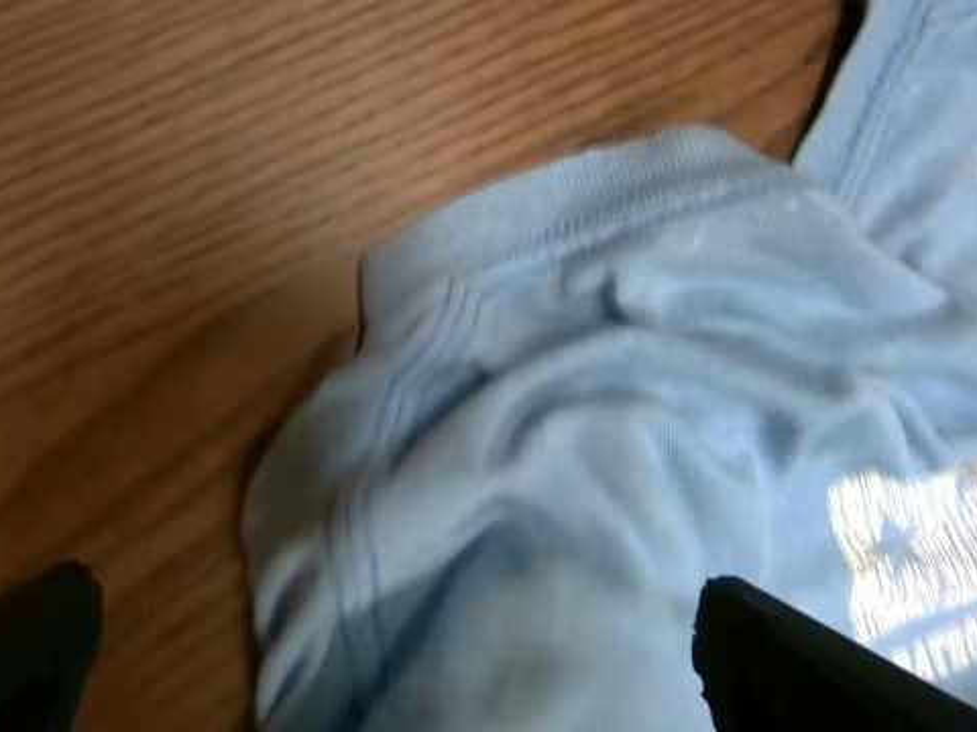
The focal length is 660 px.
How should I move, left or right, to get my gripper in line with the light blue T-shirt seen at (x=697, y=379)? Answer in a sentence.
The lateral correction needed for the light blue T-shirt is to the right.
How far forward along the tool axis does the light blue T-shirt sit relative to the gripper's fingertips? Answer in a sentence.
The forward distance from the fingertips along the gripper's pointing direction to the light blue T-shirt is 81mm.
